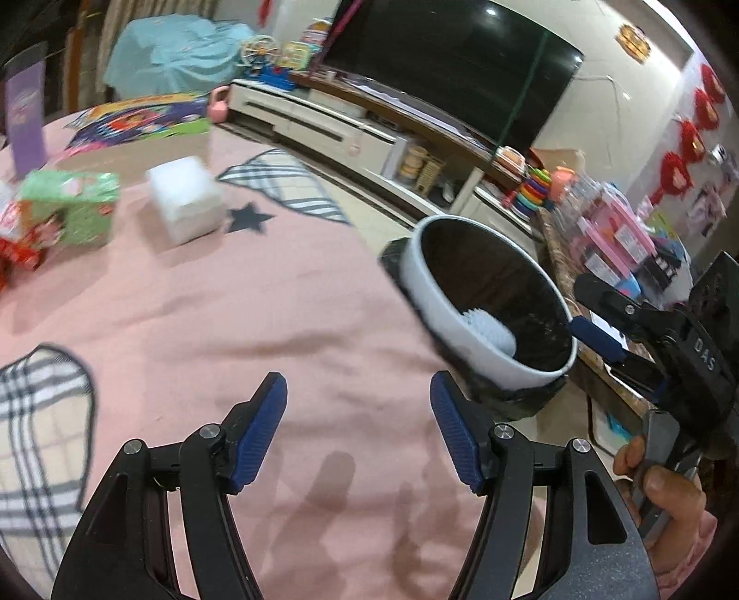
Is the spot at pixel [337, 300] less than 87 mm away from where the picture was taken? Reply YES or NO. NO
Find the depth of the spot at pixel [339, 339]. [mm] It's roughly 178 mm from the lens.
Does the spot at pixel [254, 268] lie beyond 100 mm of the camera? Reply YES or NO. YES
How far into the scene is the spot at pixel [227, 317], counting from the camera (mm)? Estimated at 161 mm.
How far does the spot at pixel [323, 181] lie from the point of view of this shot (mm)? 1259 mm or so.
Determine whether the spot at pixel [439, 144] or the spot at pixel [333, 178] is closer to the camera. I'd say the spot at pixel [439, 144].
